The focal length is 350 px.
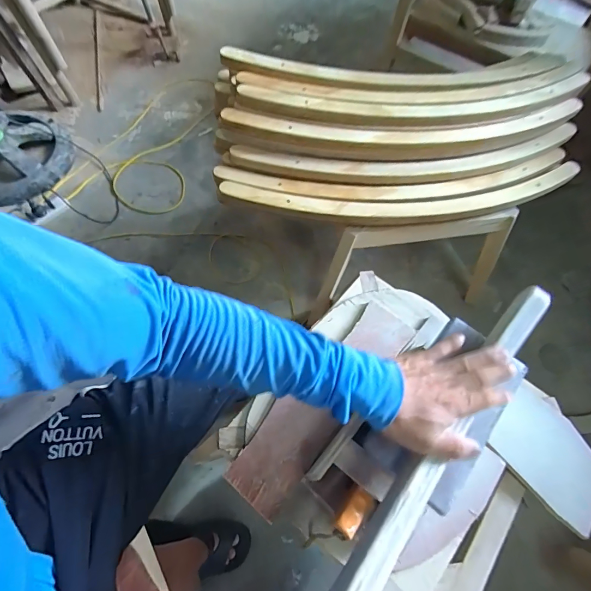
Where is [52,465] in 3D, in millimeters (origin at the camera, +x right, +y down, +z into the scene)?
(-267, 187, 387)

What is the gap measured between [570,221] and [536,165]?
2.188 ft

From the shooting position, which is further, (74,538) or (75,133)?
(75,133)

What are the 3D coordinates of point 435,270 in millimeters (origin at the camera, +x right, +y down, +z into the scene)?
(486, -88, 1224)

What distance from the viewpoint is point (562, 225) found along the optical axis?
1.348 meters

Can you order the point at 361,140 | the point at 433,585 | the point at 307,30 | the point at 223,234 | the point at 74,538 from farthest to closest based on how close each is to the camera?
the point at 307,30 > the point at 223,234 > the point at 361,140 > the point at 433,585 > the point at 74,538

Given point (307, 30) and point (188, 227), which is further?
point (307, 30)

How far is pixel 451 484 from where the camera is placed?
15.05 inches

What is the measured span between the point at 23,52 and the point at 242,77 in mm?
1083

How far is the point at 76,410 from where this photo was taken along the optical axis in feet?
1.422

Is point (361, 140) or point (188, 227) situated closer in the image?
point (361, 140)

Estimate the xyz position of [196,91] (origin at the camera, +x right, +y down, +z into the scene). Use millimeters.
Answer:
(-453, -932, 1612)

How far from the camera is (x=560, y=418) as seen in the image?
62.9 cm

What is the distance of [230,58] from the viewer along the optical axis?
0.845 metres

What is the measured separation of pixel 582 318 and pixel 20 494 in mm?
1529

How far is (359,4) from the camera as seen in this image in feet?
7.411

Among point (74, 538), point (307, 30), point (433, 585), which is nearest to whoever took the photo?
point (74, 538)

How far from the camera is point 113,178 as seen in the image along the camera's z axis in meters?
1.323

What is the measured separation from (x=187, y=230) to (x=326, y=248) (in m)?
0.493

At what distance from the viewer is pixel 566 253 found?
4.281ft

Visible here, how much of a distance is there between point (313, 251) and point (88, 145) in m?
1.004

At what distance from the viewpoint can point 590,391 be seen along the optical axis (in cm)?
107.4

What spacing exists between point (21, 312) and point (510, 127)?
1037mm
